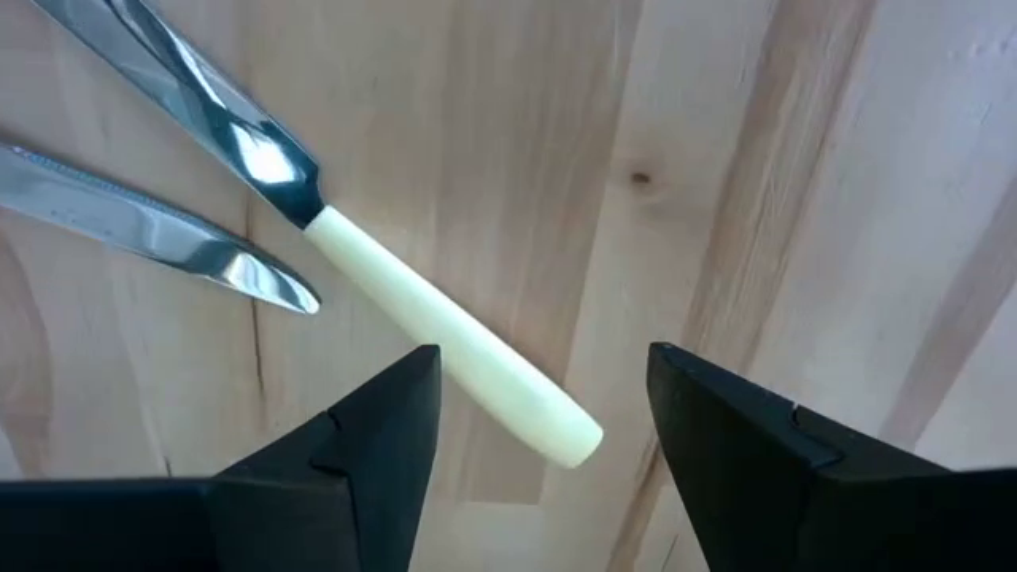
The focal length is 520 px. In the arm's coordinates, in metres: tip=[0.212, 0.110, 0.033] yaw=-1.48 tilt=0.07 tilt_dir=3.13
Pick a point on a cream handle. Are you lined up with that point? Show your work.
Cream handle: at (499, 378)
Spot straight below the gripper: (544, 284)
Gap right in the image ~ -0.012 m
Gap up in the image ~ -0.025 m
Image right, in the arm's axes = (cos(yaw), sin(yaw)) = (cos(-1.48), sin(-1.48)) = (0.091, -0.996)
Image up, in the arm's axes = (-sin(yaw), cos(yaw)) = (0.996, 0.091)
Move = gap right * image right + gap up * image up = -0.012 * (0.091, -0.996) + (-0.025) * (0.996, 0.091) = (-0.026, 0.010) m
Goal = tip + move = (0.212, 0.110) + (-0.026, 0.010) = (0.186, 0.120) m
Length of the move = sqrt((-0.026)**2 + 0.010**2) = 0.028 m
Lined up (within 0.02 m)? 0.028 >= 0.02, so no
